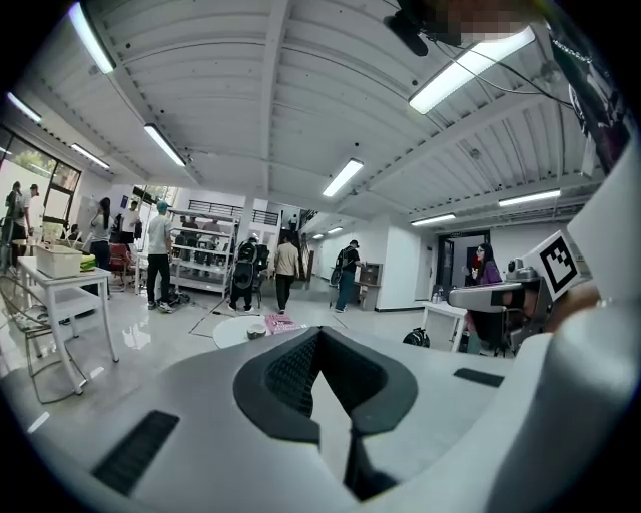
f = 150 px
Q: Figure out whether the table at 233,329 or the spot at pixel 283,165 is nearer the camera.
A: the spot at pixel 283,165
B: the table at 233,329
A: B: the table at 233,329
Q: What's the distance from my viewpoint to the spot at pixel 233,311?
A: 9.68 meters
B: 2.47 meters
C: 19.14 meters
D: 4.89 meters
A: B: 2.47 meters
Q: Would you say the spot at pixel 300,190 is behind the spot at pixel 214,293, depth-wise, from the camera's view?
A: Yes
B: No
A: A: Yes
